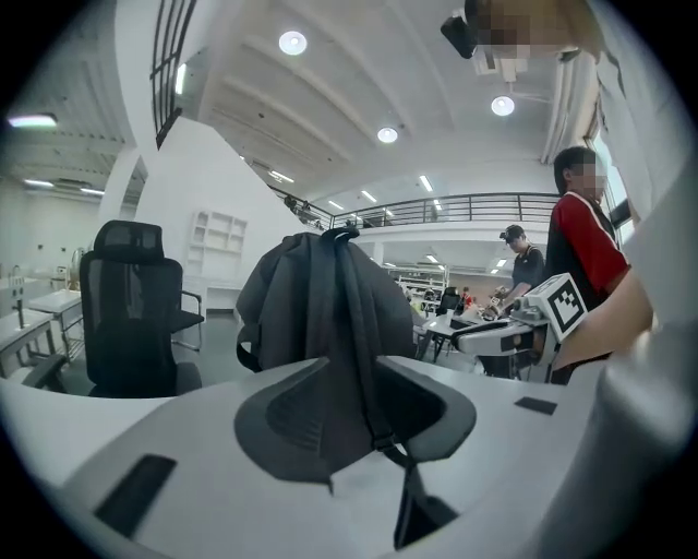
Checking: how far is point (218, 343) from my camera right now? I'd estimate 1.57 m.
Report the depth value at point (215, 240). The depth is 2.17 m.
Is the distance from the camera to point (466, 162) smaller than the distance from the camera to point (249, 225)? Write 1 for yes and 0 for no. 0
At what distance from the camera does point (421, 141) appear? Its depth is about 3.17 m.
How far is point (470, 238) from where the picture was taken? The camera is 2.97 m from point (470, 238).
